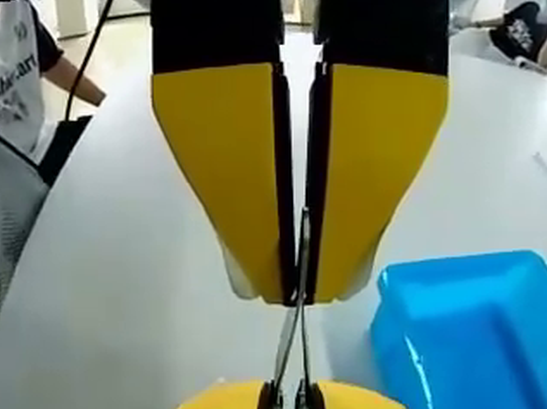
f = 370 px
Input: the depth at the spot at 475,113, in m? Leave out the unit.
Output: 0.480
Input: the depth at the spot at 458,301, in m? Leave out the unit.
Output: 0.205
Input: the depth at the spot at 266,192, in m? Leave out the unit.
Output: 0.063
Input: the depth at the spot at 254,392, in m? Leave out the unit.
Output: 0.093
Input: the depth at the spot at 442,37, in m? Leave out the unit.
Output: 0.053
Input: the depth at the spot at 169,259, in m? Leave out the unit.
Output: 0.248
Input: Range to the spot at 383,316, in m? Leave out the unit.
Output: 0.177
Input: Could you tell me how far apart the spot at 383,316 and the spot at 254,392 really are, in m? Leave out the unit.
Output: 0.106
